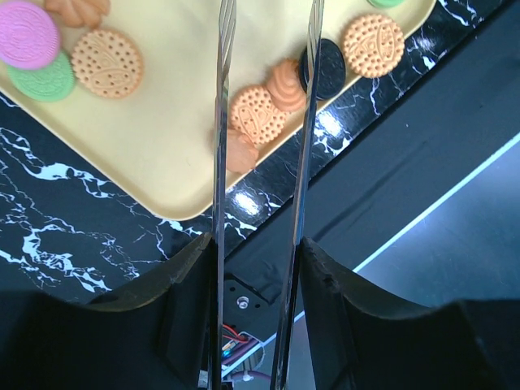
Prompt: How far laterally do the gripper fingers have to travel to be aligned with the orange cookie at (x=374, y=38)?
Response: Right: 0.091 m

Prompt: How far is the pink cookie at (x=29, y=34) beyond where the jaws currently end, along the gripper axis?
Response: 0.139 m

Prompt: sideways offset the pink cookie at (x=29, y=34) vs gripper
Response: Left: 0.156 m

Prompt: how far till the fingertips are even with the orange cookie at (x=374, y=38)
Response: 0.176 m

